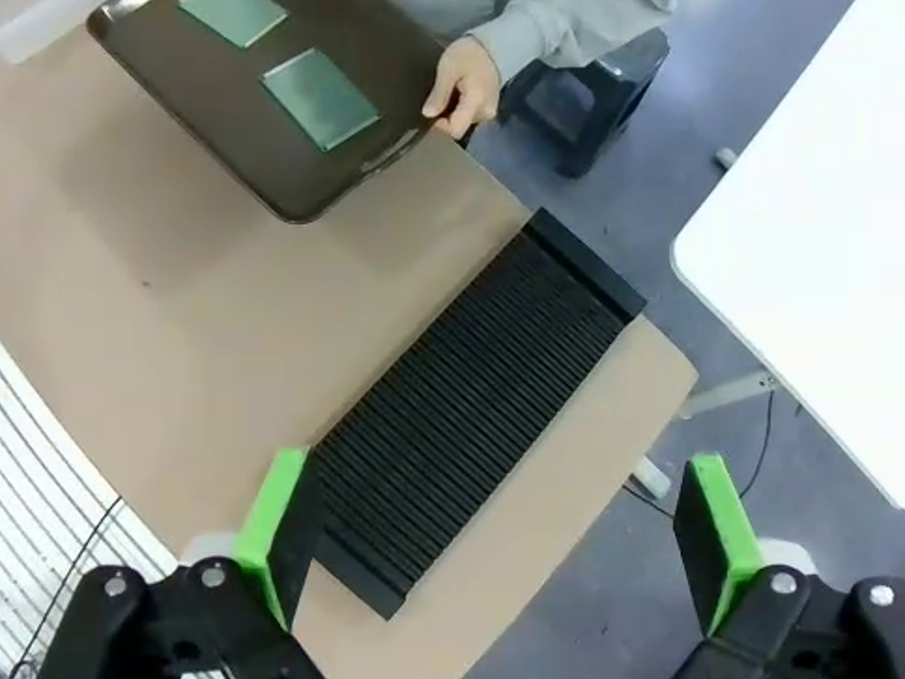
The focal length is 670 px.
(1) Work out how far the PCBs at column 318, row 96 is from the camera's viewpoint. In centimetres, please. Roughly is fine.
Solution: Around 68 centimetres.
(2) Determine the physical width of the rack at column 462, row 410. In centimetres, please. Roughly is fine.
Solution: roughly 18 centimetres
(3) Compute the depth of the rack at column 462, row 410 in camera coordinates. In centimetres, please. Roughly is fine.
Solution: Looks like 74 centimetres.
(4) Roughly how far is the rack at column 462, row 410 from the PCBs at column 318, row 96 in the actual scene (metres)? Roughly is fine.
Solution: I get 0.38 metres.
